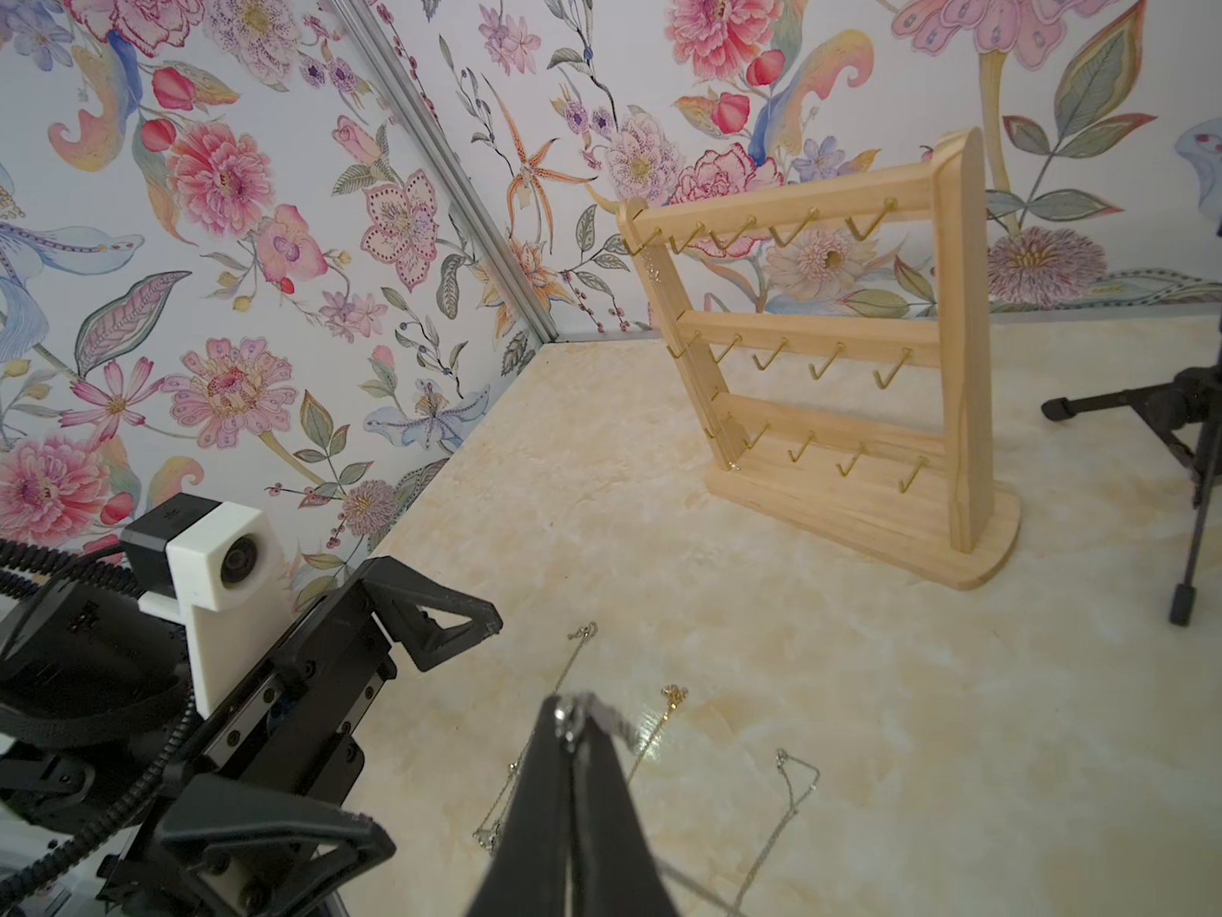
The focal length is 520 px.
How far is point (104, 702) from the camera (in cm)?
21.5
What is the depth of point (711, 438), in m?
0.50
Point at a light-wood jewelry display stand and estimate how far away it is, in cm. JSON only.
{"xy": [850, 485], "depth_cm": 45.3}
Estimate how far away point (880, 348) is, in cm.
31.6
